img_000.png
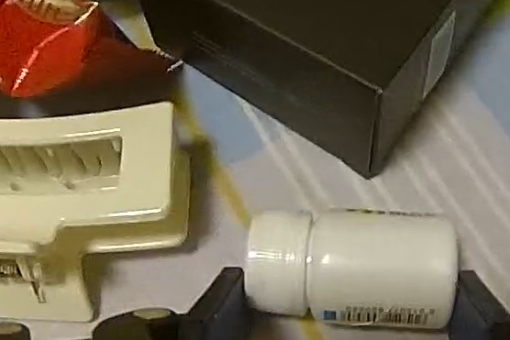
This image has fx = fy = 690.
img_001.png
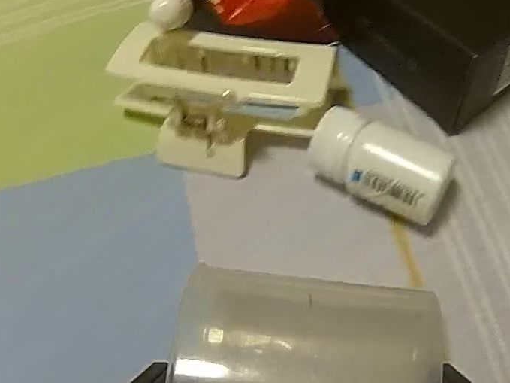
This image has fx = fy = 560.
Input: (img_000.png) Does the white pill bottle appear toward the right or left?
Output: Right.
